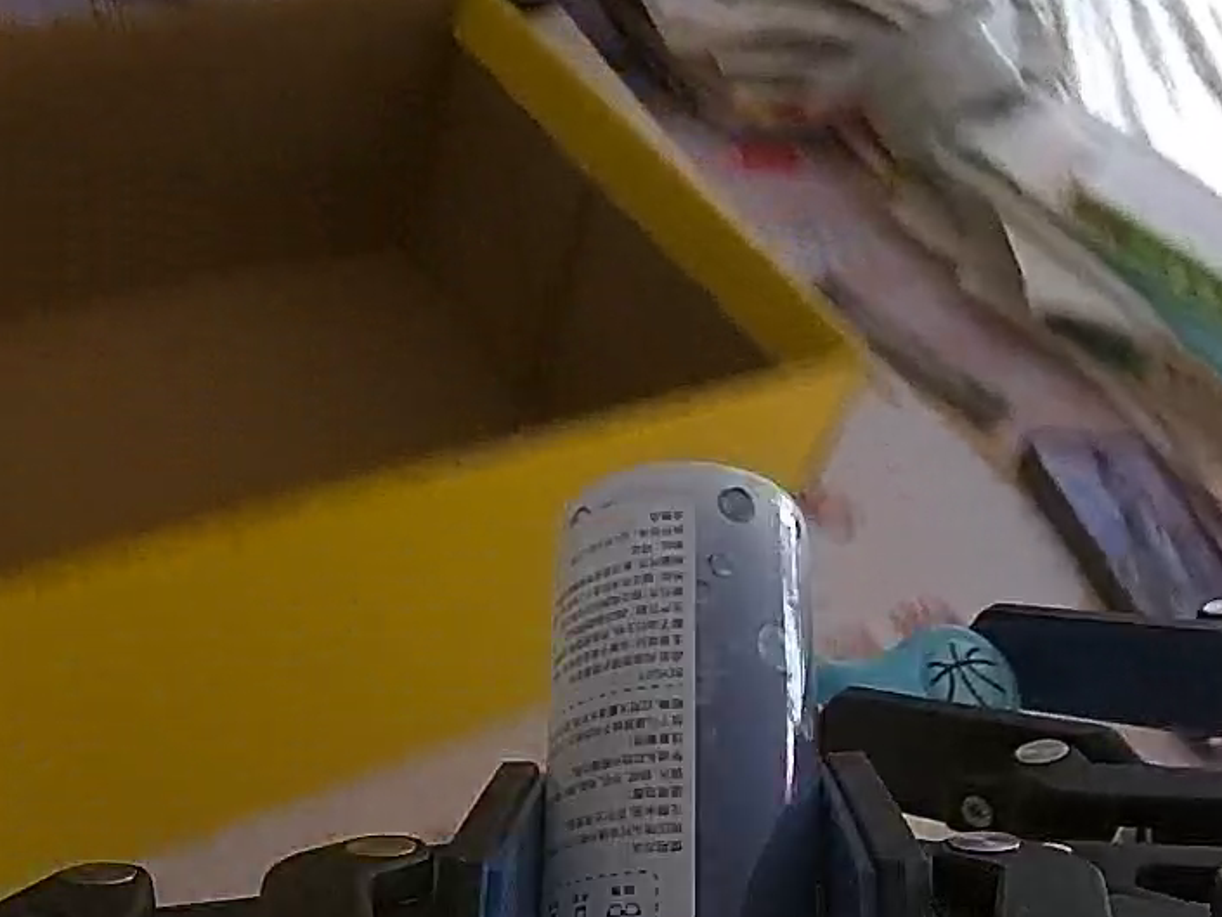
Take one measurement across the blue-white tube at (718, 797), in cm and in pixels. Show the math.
Real size ≈ 2.9 cm
Endpoints: (545, 792), (816, 801)
Size in pixels = √((816 - 545)² + (801 - 792)²) = 271 px
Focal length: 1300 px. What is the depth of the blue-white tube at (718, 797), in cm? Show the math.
Depth = focal length · real size / size in pixels = 1300 · 2.9 / 271 = 13.9 cm
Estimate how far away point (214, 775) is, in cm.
28.4
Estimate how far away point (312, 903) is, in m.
0.089
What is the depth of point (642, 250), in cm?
38.9
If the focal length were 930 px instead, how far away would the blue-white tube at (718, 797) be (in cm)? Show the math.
Depth = focal length · real size / size in pixels = 930 · 2.9 / 271 = 10.0 cm
